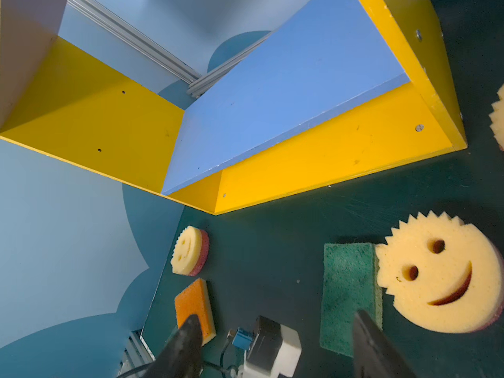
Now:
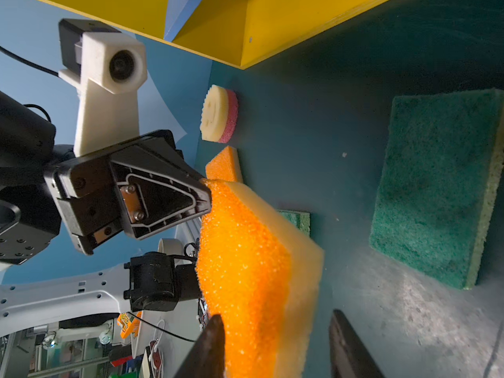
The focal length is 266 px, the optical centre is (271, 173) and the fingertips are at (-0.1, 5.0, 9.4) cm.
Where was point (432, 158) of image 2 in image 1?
[348, 280]
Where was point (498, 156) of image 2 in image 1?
[376, 277]
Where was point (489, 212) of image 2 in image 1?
[380, 310]
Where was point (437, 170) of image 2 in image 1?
[351, 287]
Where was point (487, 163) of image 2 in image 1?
[373, 281]
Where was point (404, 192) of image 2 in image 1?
[336, 303]
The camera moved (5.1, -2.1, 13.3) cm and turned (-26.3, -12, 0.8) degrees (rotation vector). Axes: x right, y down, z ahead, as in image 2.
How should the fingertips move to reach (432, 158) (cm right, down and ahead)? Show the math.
Same point in image 1: (348, 280)
Lens distortion: small, but non-square pixels can throw off triangulation
Estimated depth ≈ 18.1 cm
Right of the camera = (x − centre x) × depth / focal length = (432 − 271) × 18.1 / 266 = 11.0 cm
Down from the camera = (y − centre y) × depth / focal length = (158 − 173) × 18.1 / 266 = -1.0 cm
Offset = (right, down, depth) − fingertips = (11.0, -1.0, 18.1) − (-0.1, 5.0, 9.4) = (11.1, -6.0, 8.7) cm
Between the fingers? no
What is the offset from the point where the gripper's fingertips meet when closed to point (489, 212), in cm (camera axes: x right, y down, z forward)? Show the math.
Same point in image 1: (380, 310)
Lens distortion: small
Without the rotation = (380, 310) rotated by (26.3, 12, -0.8) degrees = (436, 182)
Disparity in x = 436 − 489 = -53 px
Pixels from centre = 436 − 271 = 165 px
Depth = (focal length × move right − pixels from centre × move ahead) / disparity = (266 × 5.1 − 165 × 13.3) / (-53) = (1356.6 − 2194.5) / (-53) = -837.9 / (-53) = 15.8 cm
Right of the camera = (x − centre x) × depth / focal length = (489 − 271) × 15.8 / 266 = 12.9 cm
Down from the camera = (y − centre y) × depth / focal length = (212 − 173) × 15.8 / 266 = 2.3 cm
Offset = (right, down, depth) − fingertips = (12.9, 2.3, 15.8) − (-0.1, 5.0, 9.4) = (13.0, -2.7, 6.4) cm
Between the fingers? no
